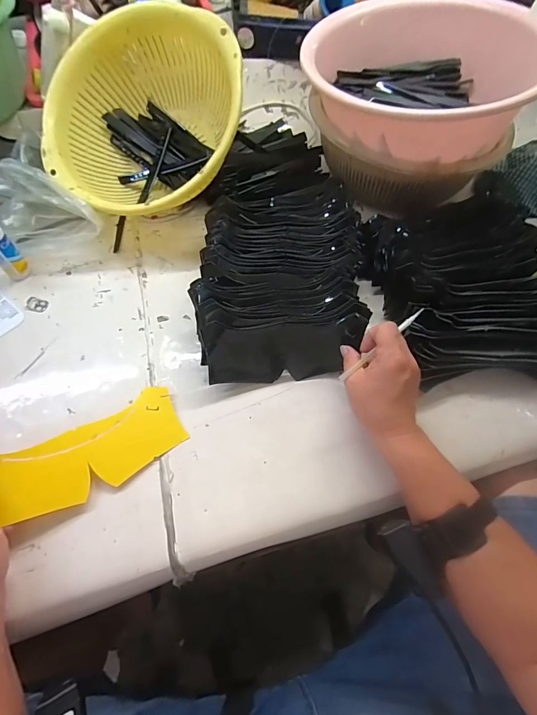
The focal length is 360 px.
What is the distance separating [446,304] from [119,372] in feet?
1.376

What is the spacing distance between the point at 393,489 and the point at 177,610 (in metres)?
0.865

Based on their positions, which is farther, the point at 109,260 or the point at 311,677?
the point at 109,260

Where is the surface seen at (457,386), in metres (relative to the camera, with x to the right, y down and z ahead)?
(0.247, 0.039, 0.461)

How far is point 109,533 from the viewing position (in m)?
0.372

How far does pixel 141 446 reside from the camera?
40.9cm

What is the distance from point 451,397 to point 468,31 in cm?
54.5

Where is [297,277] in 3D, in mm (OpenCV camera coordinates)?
(38, -101, 466)

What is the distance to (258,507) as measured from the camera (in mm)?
386

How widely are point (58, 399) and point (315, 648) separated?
0.798 metres

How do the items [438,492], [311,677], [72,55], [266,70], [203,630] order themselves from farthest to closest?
1. [203,630]
2. [266,70]
3. [72,55]
4. [311,677]
5. [438,492]

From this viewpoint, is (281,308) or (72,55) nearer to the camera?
(281,308)

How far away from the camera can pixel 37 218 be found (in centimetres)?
54.1

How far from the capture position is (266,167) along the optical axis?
59.8cm

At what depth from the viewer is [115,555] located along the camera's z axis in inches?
14.17

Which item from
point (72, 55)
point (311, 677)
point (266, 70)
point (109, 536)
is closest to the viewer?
point (109, 536)

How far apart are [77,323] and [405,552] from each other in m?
0.489

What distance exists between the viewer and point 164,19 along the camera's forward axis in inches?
20.95

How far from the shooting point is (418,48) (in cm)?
60.7

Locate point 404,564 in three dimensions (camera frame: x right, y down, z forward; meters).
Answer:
(0.127, 0.194, 0.324)

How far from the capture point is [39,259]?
1.817ft

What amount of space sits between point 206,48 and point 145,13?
0.319ft

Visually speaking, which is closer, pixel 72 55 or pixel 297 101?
pixel 72 55
